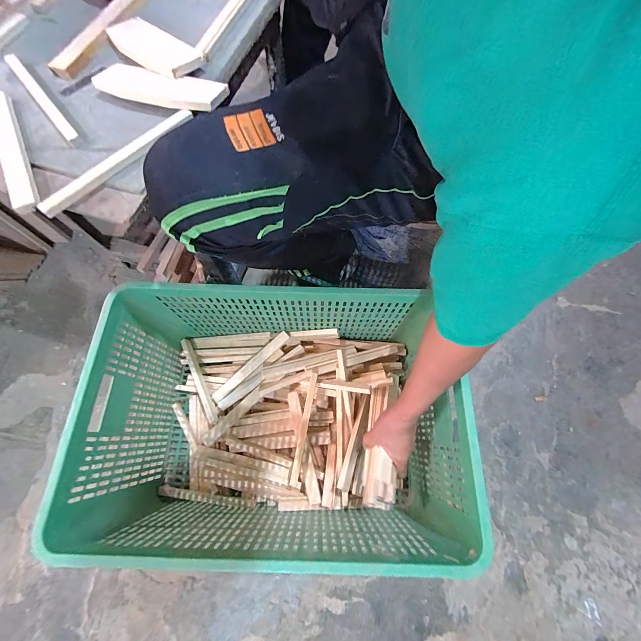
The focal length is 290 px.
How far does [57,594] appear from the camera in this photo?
24.31 inches

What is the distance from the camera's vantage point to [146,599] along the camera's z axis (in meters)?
0.600

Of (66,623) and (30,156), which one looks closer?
(30,156)

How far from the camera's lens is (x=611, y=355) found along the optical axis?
802 millimetres

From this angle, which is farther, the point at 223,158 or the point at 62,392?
the point at 62,392

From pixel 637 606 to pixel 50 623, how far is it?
1.206 meters

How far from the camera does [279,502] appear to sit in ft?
1.937

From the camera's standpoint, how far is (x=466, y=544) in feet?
1.352

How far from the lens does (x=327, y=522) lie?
1.724 ft

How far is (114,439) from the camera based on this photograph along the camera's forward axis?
1.697 feet

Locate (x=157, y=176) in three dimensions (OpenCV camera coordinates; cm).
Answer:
(-17.8, -15.7, 31.8)

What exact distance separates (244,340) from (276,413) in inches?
7.81

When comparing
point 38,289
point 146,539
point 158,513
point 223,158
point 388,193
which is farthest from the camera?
point 38,289

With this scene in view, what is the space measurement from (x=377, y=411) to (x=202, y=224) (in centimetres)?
48.0

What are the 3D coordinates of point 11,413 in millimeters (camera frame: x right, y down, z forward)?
(-784, 236, 740)

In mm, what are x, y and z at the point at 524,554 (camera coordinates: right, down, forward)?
(442, 508, 633)

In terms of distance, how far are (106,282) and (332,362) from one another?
0.722 m

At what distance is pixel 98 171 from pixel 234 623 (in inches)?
33.00

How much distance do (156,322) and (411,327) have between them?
0.572 metres

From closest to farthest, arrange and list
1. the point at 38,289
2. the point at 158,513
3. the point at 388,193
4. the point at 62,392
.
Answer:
the point at 388,193
the point at 158,513
the point at 62,392
the point at 38,289

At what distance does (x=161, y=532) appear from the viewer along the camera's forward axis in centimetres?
46.6

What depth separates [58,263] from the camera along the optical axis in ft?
2.882
